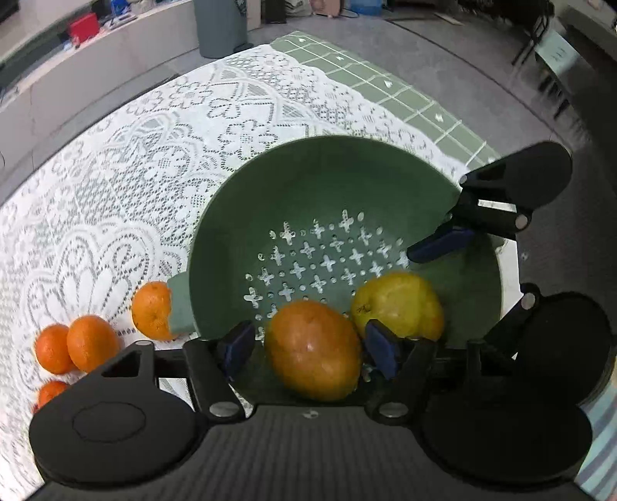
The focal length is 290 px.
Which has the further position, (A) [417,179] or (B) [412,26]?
(B) [412,26]

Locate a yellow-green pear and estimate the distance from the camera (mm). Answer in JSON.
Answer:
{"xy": [399, 304], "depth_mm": 180}

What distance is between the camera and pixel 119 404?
0.053 meters

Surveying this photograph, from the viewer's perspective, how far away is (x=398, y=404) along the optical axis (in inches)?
2.45

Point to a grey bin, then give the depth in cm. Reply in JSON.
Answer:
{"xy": [221, 27], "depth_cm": 96.4}

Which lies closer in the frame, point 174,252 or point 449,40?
point 174,252

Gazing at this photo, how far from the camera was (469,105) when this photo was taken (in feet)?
3.751

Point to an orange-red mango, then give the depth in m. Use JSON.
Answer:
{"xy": [314, 348], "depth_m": 0.147}

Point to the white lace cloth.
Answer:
(115, 185)

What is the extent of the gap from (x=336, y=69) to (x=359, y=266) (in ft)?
1.122

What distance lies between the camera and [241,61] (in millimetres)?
382

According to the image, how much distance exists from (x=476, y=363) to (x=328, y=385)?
86 mm

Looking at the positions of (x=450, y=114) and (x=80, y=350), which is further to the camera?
(x=450, y=114)

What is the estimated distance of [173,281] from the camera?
144 mm

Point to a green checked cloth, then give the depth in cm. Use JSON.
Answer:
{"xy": [405, 96], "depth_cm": 37.3}

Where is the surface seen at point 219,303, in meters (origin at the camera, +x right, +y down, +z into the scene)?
(-0.056, 0.028, 0.169)

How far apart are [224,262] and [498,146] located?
4.393 ft

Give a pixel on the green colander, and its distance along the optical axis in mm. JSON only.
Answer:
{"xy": [328, 180], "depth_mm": 226}

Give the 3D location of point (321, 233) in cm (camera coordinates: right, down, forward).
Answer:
(1.0, -2.1, 24.8)

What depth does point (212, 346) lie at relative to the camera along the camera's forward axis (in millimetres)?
100

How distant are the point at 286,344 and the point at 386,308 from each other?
0.069 meters

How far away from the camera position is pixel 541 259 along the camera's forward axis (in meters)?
0.095

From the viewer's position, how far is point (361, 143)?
0.205 meters
